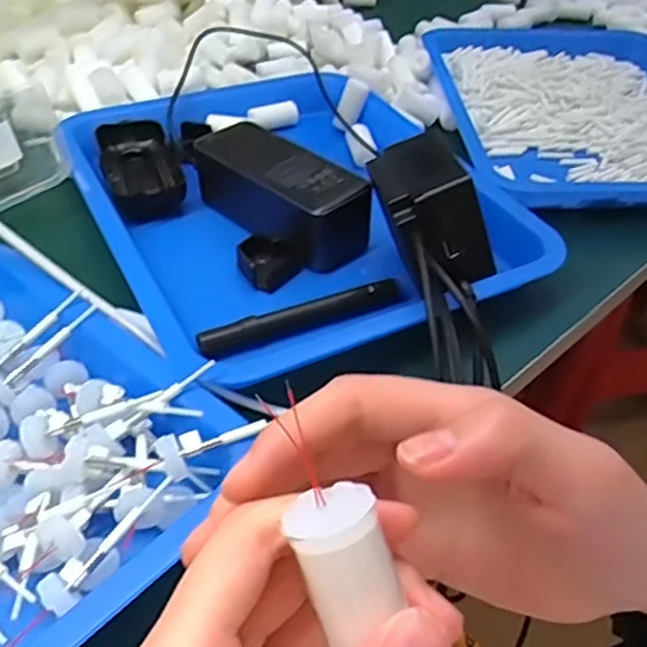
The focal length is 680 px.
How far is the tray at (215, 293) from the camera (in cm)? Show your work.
Edge pixels: (165, 351), (535, 216)
True size: about 26.9 cm
Apparent size = sqrt((535 - 165)^2 + (351 - 216)^2) = 394 px
Distance = focal length * true size / apparent size = 680 * 26.9 / 394 = 46.4 cm
